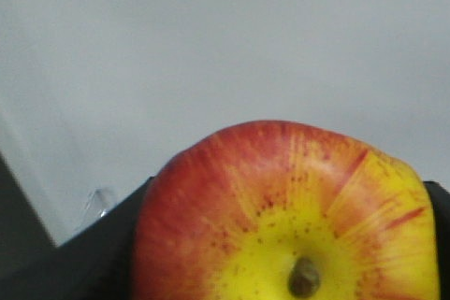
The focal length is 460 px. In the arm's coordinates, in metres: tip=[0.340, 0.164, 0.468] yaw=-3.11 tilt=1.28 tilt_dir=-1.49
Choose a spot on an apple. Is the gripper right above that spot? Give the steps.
Apple: pixel (286, 233)
Going straight down, the gripper lands at: (293, 212)
Gap right in the picture ≈ 0.001 m
Gap up in the picture ≈ -0.025 m
Picture right, in the arm's axes = (cos(yaw), sin(yaw)) = (cos(-3.11), sin(-3.11)) = (-1.000, -0.032)
Picture up, in the arm's axes = (-sin(yaw), cos(yaw)) = (0.032, -1.000)
Move = gap right × picture right + gap up × picture up = 0.001 × (-1.000, -0.032) + (-0.025) × (0.032, -1.000) = (-0.002, 0.025) m
Target = tip + move = (0.340, 0.164) + (-0.002, 0.025) = (0.338, 0.189) m
Length of the move = √((-0.002)² + 0.025²) = 0.025 m
Lined up (within 0.02 m)? 0.025 ≥ 0.02, so no
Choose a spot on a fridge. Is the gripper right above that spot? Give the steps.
Fridge: pixel (297, 9)
Going straight down, the gripper lands at: (293, 212)
Gap right in the picture ≈ 0.002 m
Gap up in the picture ≈ 0.116 m
Picture right, in the arm's axes = (cos(yaw), sin(yaw)) = (cos(-3.11), sin(-3.11)) = (-1.000, -0.032)
Picture up, in the arm's axes = (-sin(yaw), cos(yaw)) = (0.032, -1.000)
Move = gap right × picture right + gap up × picture up = 0.002 × (-1.000, -0.032) + 0.116 × (0.032, -1.000) = (0.002, -0.116) m
Target = tip + move = (0.340, 0.164) + (0.002, -0.116) = (0.342, 0.048) m
Length of the move = √(0.002² + (-0.116)²) = 0.116 m
Lined up (within 0.02 m)? 0.116 ≥ 0.02, so no
